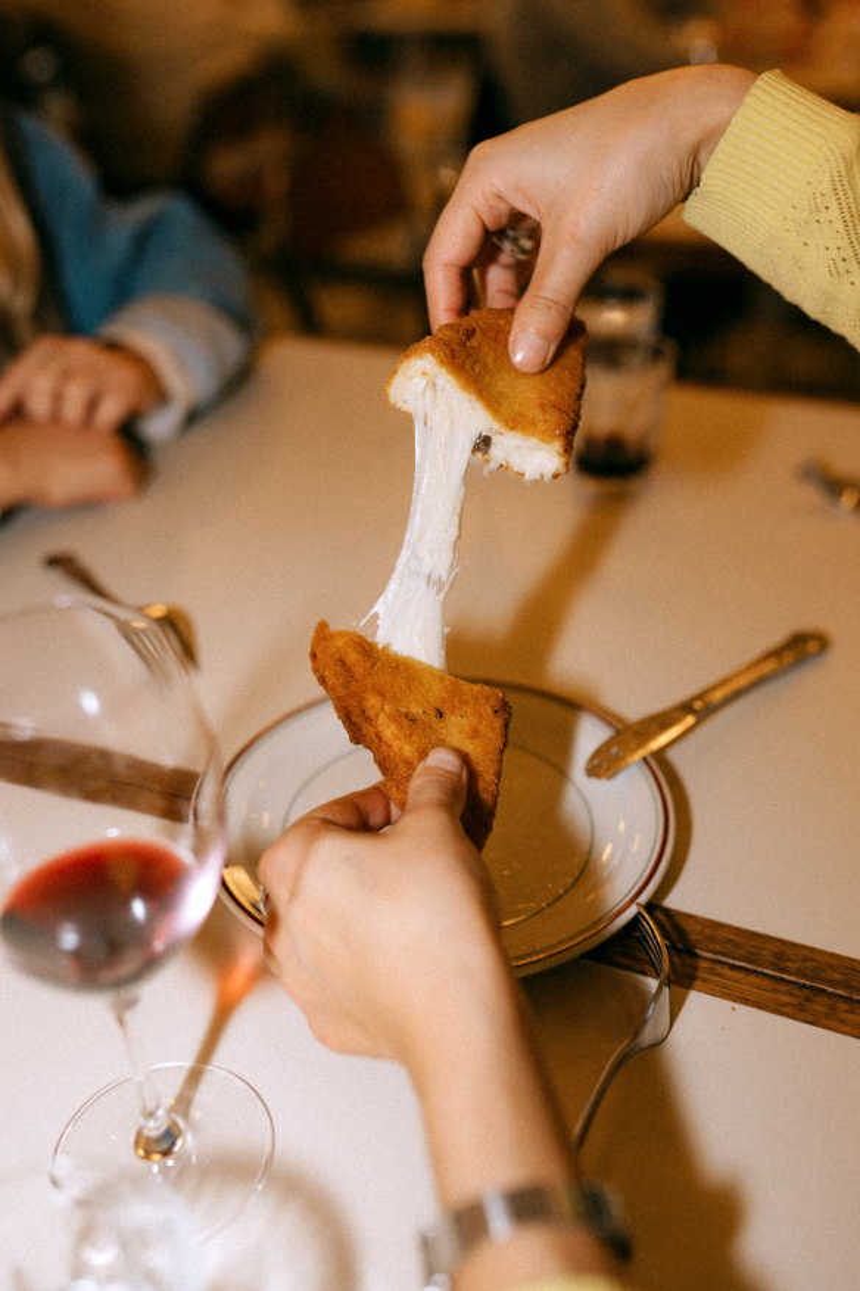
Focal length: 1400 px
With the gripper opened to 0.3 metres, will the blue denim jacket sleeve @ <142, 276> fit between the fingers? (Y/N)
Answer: Y
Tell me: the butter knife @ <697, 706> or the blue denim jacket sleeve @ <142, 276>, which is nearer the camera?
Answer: butter knife
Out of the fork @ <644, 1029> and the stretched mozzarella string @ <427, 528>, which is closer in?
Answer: fork
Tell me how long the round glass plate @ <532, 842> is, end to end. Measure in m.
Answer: 0.203
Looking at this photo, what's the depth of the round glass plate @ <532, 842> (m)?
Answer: 0.633
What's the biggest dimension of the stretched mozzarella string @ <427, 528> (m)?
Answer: 0.118
